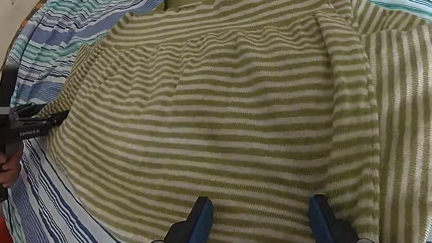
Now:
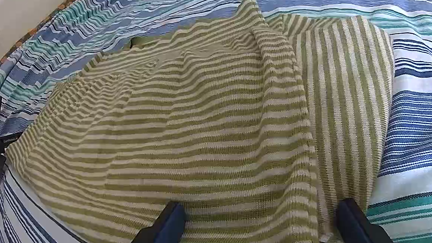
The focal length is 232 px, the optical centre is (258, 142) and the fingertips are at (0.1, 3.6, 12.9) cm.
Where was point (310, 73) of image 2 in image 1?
[384, 89]
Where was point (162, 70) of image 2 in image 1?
[207, 54]
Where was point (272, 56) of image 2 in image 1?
[343, 61]
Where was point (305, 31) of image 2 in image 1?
[380, 31]
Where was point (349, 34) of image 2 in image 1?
[430, 46]
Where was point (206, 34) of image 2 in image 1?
[256, 6]
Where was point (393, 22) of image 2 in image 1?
out of view
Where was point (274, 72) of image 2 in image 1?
[345, 84]
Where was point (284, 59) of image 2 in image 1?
[358, 69]
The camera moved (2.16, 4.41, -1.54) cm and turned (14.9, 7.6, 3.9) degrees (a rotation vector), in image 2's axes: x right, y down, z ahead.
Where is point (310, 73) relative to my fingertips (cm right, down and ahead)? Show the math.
Same point in image 1: (384, 89)
Lens distortion: noticeable, but triangulation still works here
Without the rotation = (384, 89) rotated by (-14.9, -7.6, -3.9) degrees = (342, 145)
Shift in y = 145 - 73 = 72 px
Pixels from centre = 145 - 142 = 3 px
Depth = (focal length · move down - pixels from centre · move ahead) / shift = (232 · 4.41 - 3 · (-1.54)) / 72 = (1023.12 - (-4.62)) / 72 = 1027.74 / 72 = 14.3 cm
Right of the camera ≈ 3.3 cm
Down from the camera ≈ -4.5 cm
Offset = (right, down, depth) - fingertips = (3.3, -4.5, 14.3) - (0.1, 3.6, 12.9) = (3.2, -8.1, 1.4) cm
Would closing now pinch that exact spot? no
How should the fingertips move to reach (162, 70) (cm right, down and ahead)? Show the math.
Same point in image 1: (207, 54)
Lens distortion: noticeable, but triangulation still works here
Without the rotation = (207, 54) rotated by (-14.9, -7.6, -3.9) degrees = (174, 121)
Shift in y = 121 - 70 = 51 px
Pixels from centre = 121 - 142 = -21 px
Depth = (focal length · move down - pixels from centre · move ahead) / shift = (232 · 4.41 - (-21) · (-1.54)) / 51 = (1023.12 - 32.34) / 51 = 990.78 / 51 = 19.4 cm
Right of the camera ≈ -8.9 cm
Down from the camera ≈ -6.6 cm
Offset = (right, down, depth) - fingertips = (-8.9, -6.6, 19.4) - (0.1, 3.6, 12.9) = (-9.0, -10.2, 6.5) cm
Would closing now pinch that exact spot? no
